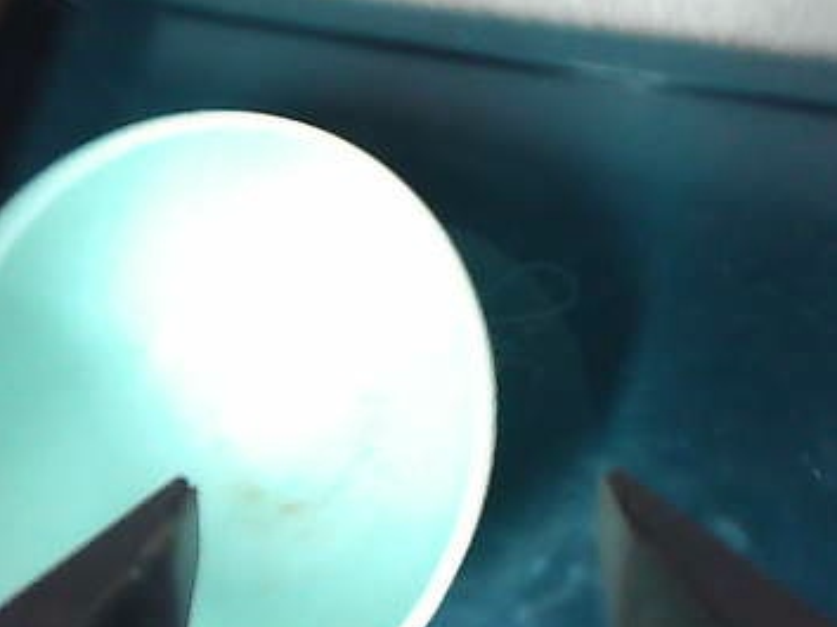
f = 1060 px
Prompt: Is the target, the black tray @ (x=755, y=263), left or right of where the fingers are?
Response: Right.

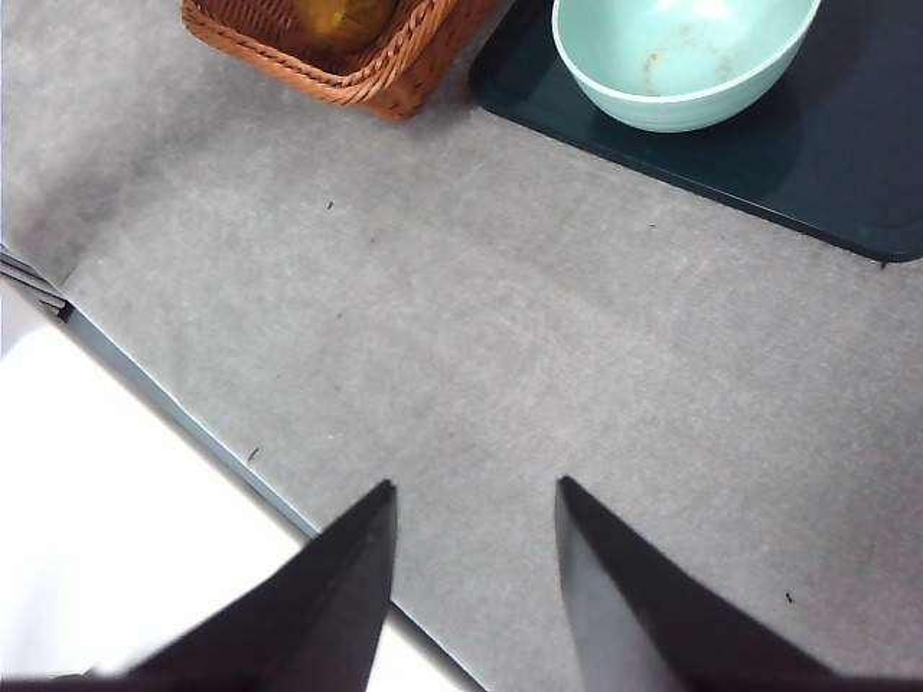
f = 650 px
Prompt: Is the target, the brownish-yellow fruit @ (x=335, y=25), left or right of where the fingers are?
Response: Left.

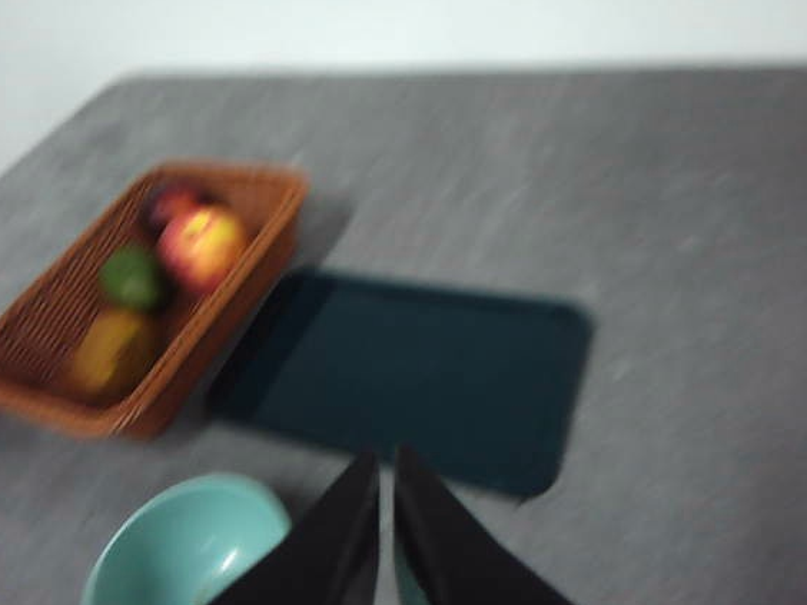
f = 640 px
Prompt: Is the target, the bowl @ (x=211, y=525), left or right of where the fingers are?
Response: Left.

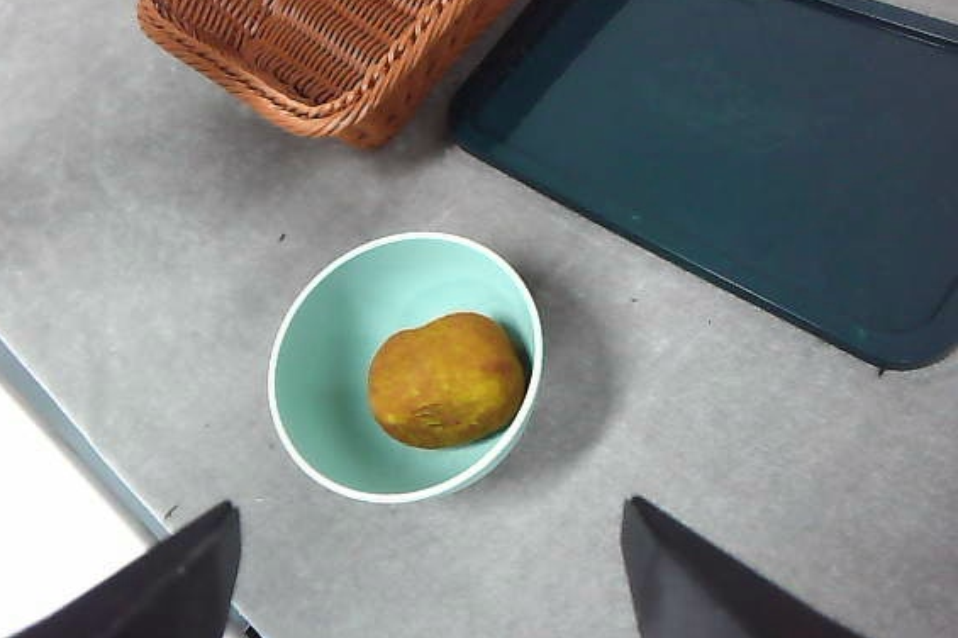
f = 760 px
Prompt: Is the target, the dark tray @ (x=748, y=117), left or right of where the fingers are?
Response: Right.

